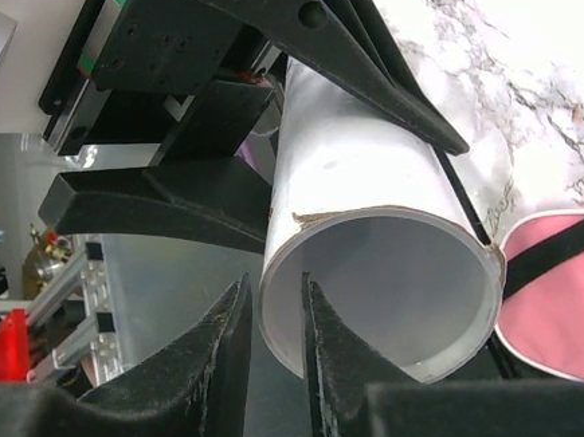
Of pixel (445, 30) and pixel (506, 294), the camera is closer to pixel (506, 294).
Of pixel (306, 288) and pixel (19, 225), the camera is closer to pixel (306, 288).
Of pixel (470, 319) and pixel (490, 353), the camera is closer to pixel (470, 319).
Along the camera's viewing axis, pixel (462, 81) is 40.9 cm out.
